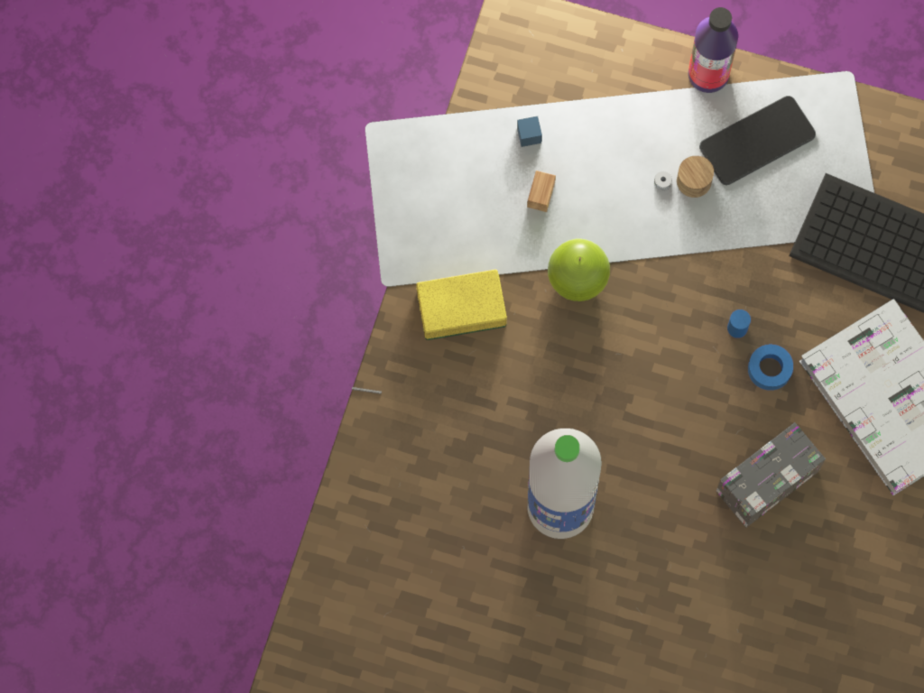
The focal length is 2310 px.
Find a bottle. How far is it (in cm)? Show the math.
Position in the image: (563, 483)
Edge pixels: (529, 481), (597, 486)
Apparent size = sqrt((597 - 529)**2 + (486 - 481)**2) = 68 px
Real size ~ 8.4 cm
Depth = focal length * real size / apparent size = 2310 * 8.4 / 68 = 285.4 cm
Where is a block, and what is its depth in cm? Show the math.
Position in the image: (540, 191)
Edge pixels: (536, 208), (546, 173)
Apparent size = sqrt((546 - 536)**2 + (208 - 173)**2) = 36 px
Real size ~ 5.2 cm
Depth = focal length * real size / apparent size = 2310 * 5.2 / 36 = 333.7 cm
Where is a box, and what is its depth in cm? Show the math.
Position in the image: (770, 475)
Edge pixels: (729, 506), (812, 442)
Apparent size = sqrt((812 - 729)**2 + (506 - 442)**2) = 105 px
Real size ~ 13.6 cm
Depth = focal length * real size / apparent size = 2310 * 13.6 / 105 = 299.2 cm
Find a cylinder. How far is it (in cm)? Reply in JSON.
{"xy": [738, 323], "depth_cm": 308.1}
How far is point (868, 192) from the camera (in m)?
3.160
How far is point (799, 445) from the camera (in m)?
3.002
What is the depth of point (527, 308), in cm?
313.5
